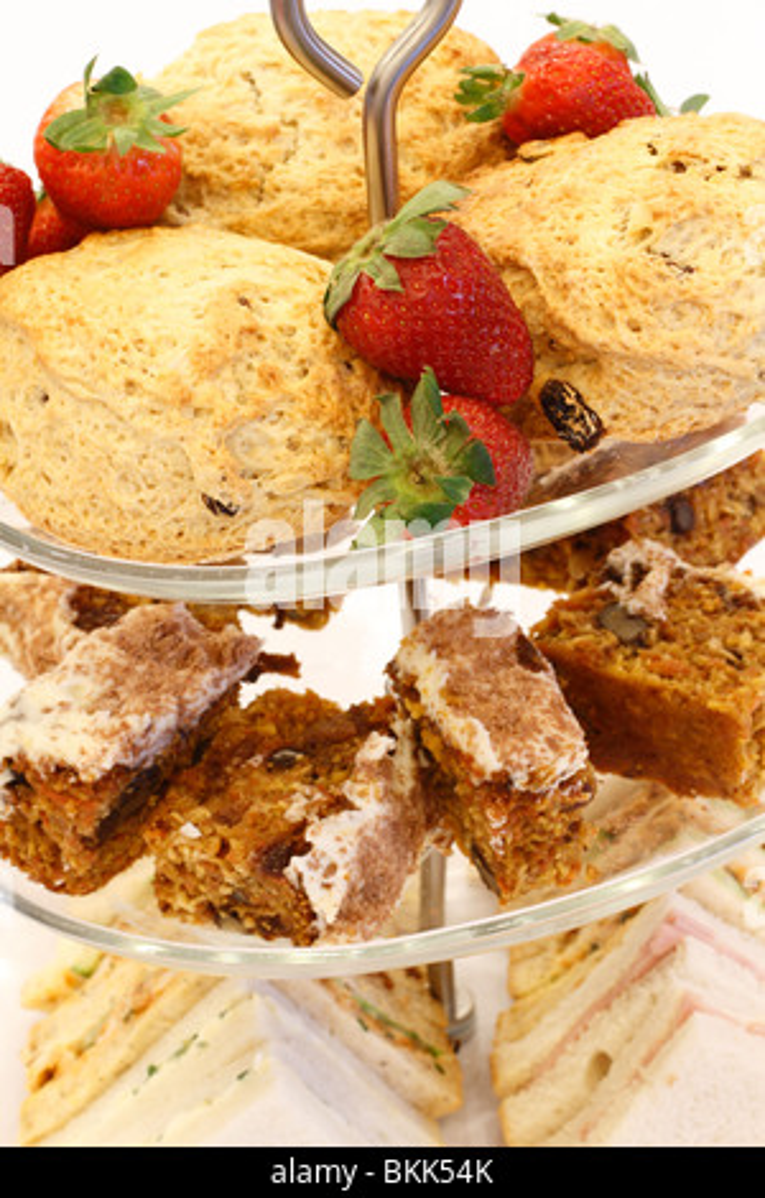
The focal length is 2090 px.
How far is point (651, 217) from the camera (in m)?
0.361
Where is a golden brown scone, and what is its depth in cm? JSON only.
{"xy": [312, 131], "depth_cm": 39.2}
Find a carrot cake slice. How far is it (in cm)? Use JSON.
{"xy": [498, 748], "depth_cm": 39.0}
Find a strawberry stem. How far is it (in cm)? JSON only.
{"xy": [416, 462], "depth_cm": 34.8}
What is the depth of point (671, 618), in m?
0.431
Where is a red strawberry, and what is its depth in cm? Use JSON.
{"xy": [432, 304], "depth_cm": 35.1}
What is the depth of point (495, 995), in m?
0.533
